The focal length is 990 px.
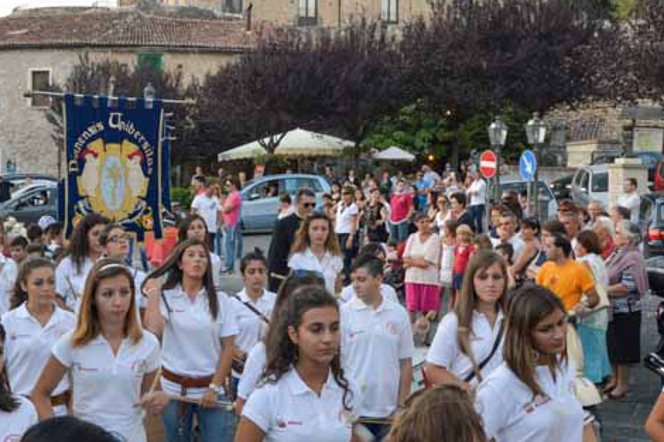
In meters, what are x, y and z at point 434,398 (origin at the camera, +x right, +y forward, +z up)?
(0.28, 2.76, -0.49)

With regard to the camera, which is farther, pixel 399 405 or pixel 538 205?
pixel 538 205

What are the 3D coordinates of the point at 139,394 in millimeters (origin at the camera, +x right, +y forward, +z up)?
(-896, 4578, -807)

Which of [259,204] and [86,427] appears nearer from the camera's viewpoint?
[86,427]

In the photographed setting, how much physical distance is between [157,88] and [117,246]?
3266cm

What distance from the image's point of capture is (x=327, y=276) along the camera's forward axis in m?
8.10

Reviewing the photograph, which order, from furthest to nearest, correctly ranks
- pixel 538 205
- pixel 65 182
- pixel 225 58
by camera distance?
pixel 225 58 → pixel 538 205 → pixel 65 182

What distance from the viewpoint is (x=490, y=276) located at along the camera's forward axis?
5046 millimetres

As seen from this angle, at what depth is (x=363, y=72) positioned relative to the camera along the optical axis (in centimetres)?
3478

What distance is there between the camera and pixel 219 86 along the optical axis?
1460 inches

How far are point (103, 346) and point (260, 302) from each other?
213 centimetres

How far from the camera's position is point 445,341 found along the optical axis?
16.1 ft

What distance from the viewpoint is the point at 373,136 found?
121 feet

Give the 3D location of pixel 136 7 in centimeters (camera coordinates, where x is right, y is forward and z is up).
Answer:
(-944, 4689, 1030)

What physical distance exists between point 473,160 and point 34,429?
28.6m

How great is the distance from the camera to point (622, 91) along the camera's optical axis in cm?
2718

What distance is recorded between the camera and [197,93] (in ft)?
125

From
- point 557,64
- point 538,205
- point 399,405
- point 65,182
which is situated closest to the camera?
point 399,405

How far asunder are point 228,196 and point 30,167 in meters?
27.8

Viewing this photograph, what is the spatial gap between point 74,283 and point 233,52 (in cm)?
3659

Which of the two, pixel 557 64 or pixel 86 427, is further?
pixel 557 64

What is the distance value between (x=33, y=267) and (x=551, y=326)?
9.75 feet

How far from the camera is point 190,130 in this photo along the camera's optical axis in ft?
124
